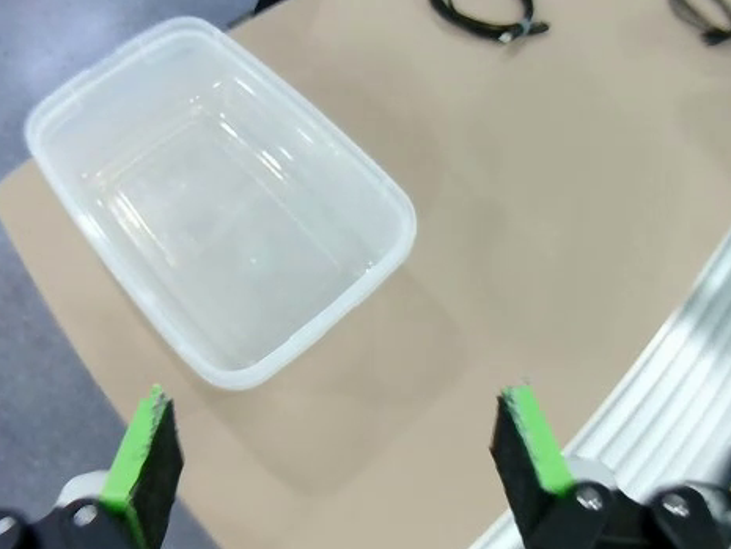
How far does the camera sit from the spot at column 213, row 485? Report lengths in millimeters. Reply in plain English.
Roughly 457mm from the viewpoint.
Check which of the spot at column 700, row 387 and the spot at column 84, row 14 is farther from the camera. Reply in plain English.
The spot at column 84, row 14 is further away.
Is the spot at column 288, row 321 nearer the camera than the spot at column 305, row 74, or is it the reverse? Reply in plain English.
The nearer one is the spot at column 288, row 321.
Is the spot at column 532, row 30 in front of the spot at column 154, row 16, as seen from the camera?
Yes
